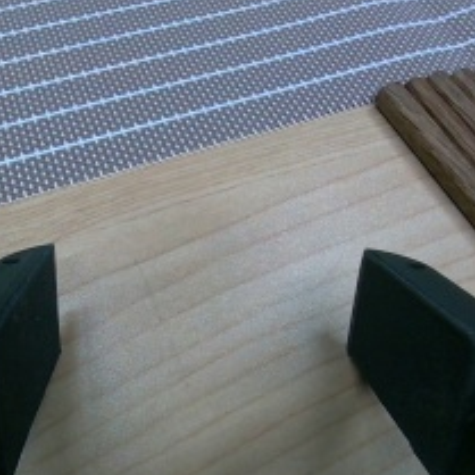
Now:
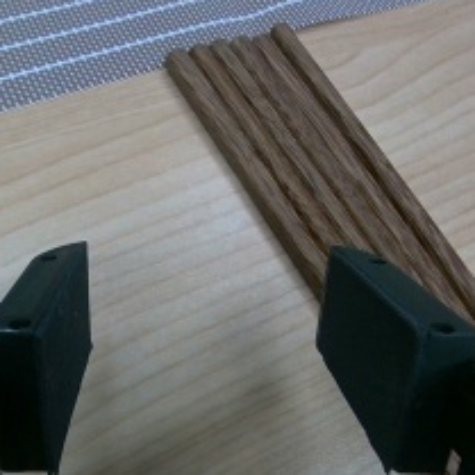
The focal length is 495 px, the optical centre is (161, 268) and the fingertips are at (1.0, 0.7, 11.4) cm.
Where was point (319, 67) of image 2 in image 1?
out of view
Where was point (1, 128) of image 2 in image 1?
[198, 168]
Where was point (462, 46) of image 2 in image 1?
out of view
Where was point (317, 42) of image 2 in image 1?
out of view
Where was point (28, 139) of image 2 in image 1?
[230, 182]
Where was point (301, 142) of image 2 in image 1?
out of view
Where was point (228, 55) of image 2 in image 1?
[452, 90]
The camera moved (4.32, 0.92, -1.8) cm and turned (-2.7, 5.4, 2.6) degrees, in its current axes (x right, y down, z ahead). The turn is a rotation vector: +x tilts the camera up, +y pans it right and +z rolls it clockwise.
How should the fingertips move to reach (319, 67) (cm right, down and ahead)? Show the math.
Match in image 1: out of view, so can't triangulate
Depth: about 16.6 cm
Right of the camera = (x - centre x) * depth / focal length = (319 - 161) * 16.6 / 495 = 5.3 cm
Down from the camera = (y - centre y) * depth / focal length = (67 - 268) * 16.6 / 495 = -6.7 cm
From the fingertips = (right, down, depth) - fingertips = (5.3, -6.7, 16.6) - (1.0, 0.7, 11.4) = (4.3, -7.4, 5.2) cm
Would closing now pinch that exact spot? no
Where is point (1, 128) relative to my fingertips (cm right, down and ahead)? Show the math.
Match in image 1: (198, 168)
Lens distortion: small
Corrected for the turn = (198, 168) rotated by (2.7, -5.4, -2.6) degrees = (146, 143)
Shift in x = 146 - 1 = 145 px
Pixels from centre = 146 - 161 = -15 px
Depth = (focal length * move right - pixels from centre * move ahead) / shift = (495 * 4.32 - (-15) * (-1.8)) / 145 = (2138.4 - 27) / 145 = 2111.4 / 145 = 14.6 cm
Right of the camera = (x - centre x) * depth / focal length = (1 - 161) * 14.6 / 495 = -4.7 cm
Down from the camera = (y - centre y) * depth / focal length = (128 - 268) * 14.6 / 495 = -4.1 cm
From the fingertips = (right, down, depth) - fingertips = (-4.7, -4.1, 14.6) - (1.0, 0.7, 11.4) = (-5.7, -4.8, 3.2) cm
Would closing now pinch that exact spot? no
